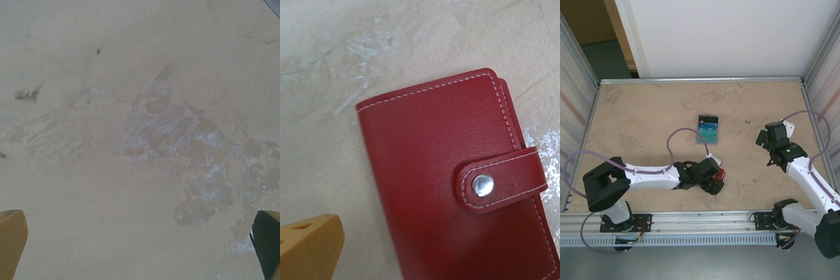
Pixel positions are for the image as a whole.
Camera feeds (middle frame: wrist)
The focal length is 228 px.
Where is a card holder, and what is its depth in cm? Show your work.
Location: (442, 169)
Opposite edges: (384, 210), (542, 166)
Apparent size = √((542 − 384)² + (210 − 166)²) = 164 px
Actual size ≈ 7.7 cm
Depth = focal length × actual size / apparent size = 228 × 7.7 / 164 = 10.7 cm
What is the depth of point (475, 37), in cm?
13.1
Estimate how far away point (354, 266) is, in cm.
11.6
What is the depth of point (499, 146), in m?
0.11
